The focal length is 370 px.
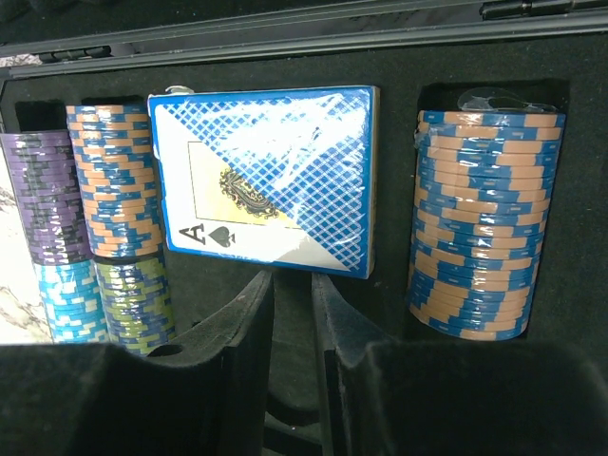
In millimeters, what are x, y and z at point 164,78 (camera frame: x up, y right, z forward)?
(62, -58, 151)

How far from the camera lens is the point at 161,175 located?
6.06 inches

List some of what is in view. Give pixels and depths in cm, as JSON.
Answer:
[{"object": "boxed deck", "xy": [271, 175], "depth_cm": 13.4}]

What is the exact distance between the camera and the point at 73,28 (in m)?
0.159

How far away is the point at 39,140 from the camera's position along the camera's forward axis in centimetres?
17.6

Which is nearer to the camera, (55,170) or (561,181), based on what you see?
(561,181)

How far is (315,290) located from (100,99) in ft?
0.442

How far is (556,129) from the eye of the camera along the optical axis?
0.099 meters

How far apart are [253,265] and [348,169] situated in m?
0.063

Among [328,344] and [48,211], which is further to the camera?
[48,211]

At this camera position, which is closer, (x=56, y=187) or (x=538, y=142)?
(x=538, y=142)

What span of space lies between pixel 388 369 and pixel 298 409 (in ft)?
0.617

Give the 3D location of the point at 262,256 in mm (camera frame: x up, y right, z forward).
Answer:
(-10, -17, 146)

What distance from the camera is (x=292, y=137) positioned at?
0.127 m

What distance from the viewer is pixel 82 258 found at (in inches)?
7.80

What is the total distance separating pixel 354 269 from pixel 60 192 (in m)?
0.155

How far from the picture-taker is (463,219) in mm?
106

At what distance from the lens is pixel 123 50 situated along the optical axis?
154mm
